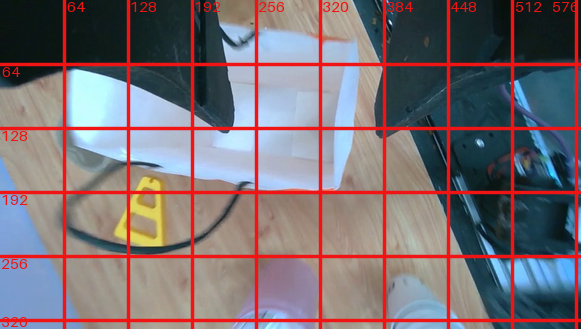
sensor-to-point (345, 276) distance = 0.488 m
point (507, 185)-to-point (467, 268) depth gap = 0.124 m
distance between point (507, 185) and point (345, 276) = 0.273 m
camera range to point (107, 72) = 0.074 m
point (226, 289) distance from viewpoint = 0.521 m
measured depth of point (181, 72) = 0.077 m
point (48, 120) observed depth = 0.539 m
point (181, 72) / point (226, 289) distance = 0.514 m
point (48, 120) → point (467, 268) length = 0.772 m
